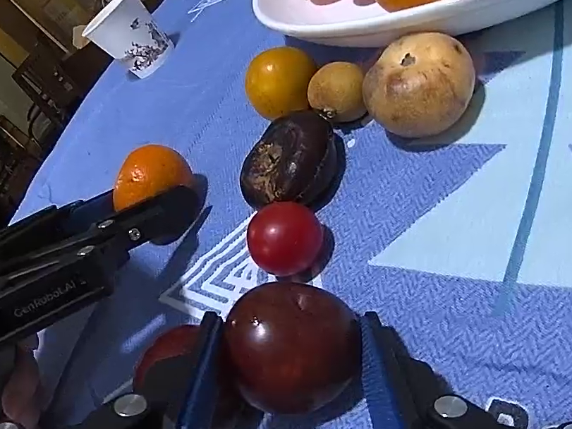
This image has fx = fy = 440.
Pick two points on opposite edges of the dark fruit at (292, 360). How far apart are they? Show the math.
True size ≈ 3.7 cm
Edges: (292, 281), (292, 413)
Apparent size = 413 - 281 = 132 px
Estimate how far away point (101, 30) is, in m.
0.379
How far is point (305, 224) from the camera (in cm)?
15.1
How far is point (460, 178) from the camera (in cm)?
14.3
